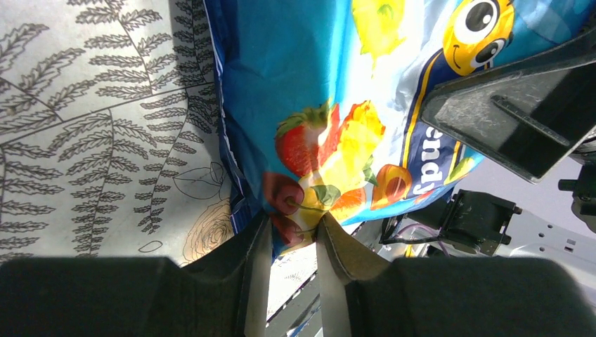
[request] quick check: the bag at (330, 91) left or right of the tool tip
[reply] Right
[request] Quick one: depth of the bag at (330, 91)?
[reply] 4.0 inches
